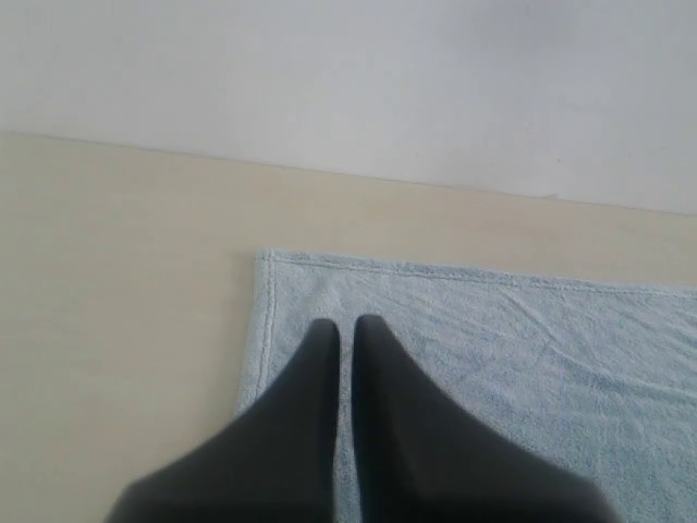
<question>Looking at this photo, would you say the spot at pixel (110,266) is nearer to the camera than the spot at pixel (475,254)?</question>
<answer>yes</answer>
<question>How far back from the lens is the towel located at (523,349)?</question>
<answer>21.8 in</answer>
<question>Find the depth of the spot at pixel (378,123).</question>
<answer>29.5 in</answer>
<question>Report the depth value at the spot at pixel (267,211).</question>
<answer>27.5 in</answer>
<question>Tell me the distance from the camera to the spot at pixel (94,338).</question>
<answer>19.6 in</answer>
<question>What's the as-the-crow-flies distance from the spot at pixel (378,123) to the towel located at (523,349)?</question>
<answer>14.3 in</answer>
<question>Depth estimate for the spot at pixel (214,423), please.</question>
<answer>17.4 in</answer>
